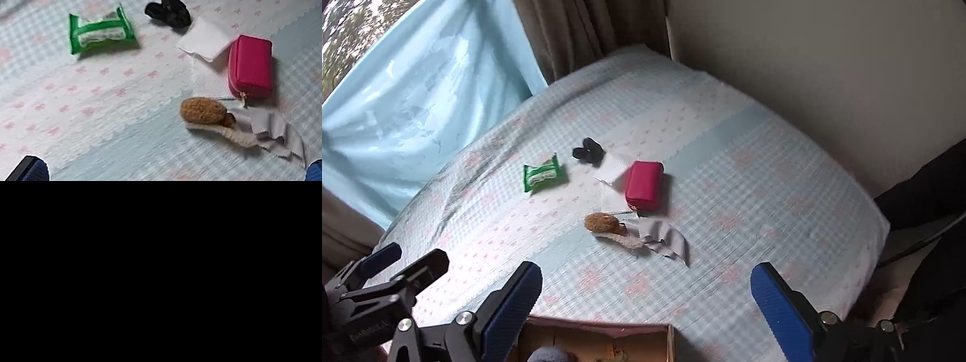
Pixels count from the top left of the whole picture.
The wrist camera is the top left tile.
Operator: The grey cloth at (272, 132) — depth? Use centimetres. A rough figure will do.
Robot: roughly 45 cm
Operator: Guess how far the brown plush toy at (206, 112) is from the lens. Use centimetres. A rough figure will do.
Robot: roughly 42 cm
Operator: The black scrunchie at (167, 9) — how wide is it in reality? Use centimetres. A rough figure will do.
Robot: roughly 7 cm
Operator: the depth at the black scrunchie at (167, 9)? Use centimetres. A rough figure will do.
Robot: roughly 53 cm
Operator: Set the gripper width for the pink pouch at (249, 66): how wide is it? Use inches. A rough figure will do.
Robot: roughly 3 in
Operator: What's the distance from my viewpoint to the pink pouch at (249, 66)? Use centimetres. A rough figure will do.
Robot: roughly 47 cm
